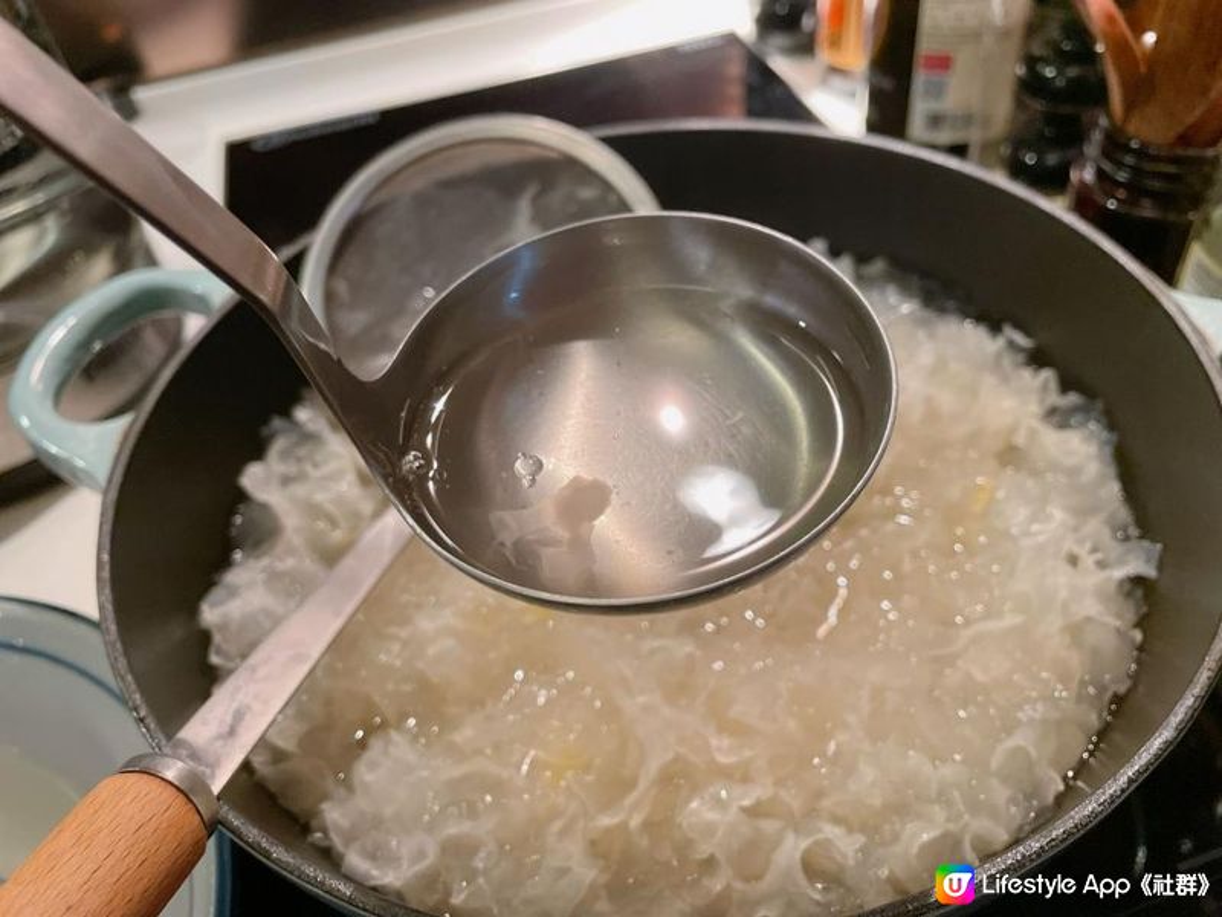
Operator: How far away from the viewer does the pot handle near (77, 350) sit? Tell me briefly.
Robot: The pot handle near (77, 350) sits about 47.8 centimetres away.
